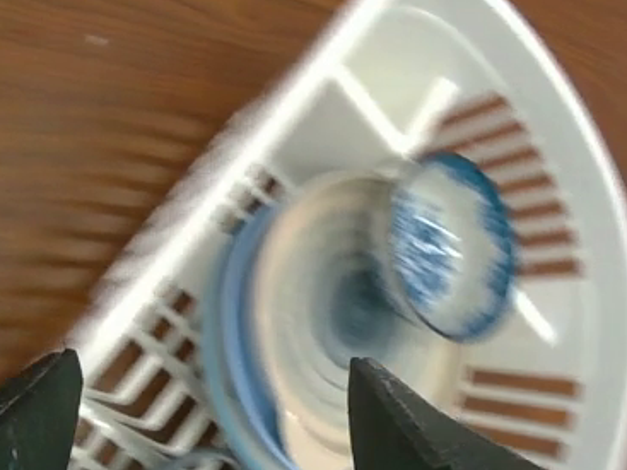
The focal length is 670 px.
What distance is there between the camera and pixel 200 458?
1.240ft

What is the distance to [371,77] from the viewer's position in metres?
0.432

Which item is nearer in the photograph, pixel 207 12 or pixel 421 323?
pixel 421 323

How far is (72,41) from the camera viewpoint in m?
0.412

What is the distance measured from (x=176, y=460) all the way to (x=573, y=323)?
0.293 metres

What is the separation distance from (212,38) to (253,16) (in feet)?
0.138

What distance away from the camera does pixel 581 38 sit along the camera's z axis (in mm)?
757

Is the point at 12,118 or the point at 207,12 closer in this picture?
the point at 12,118

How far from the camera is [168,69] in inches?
17.77

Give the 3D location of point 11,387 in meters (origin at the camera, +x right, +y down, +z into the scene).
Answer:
(-0.054, 0.027, 0.113)

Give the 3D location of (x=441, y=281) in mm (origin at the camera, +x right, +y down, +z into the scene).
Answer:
(88, 32, 471)

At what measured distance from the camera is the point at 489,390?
51.7 cm

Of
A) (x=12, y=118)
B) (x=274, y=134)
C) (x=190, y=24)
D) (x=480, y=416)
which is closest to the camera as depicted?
(x=274, y=134)

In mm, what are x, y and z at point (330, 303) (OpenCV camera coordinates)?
(10, 44, 427)

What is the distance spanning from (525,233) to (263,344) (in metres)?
0.236

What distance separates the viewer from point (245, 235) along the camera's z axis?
15.48 inches

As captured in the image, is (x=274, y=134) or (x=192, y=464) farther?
(x=192, y=464)

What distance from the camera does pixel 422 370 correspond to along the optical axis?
1.547 feet

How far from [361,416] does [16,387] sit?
2.53 inches

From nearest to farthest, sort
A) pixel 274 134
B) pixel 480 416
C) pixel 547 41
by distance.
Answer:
1. pixel 274 134
2. pixel 480 416
3. pixel 547 41

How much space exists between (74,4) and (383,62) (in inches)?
7.87

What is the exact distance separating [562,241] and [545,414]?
124 millimetres

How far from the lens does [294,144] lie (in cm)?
46.0
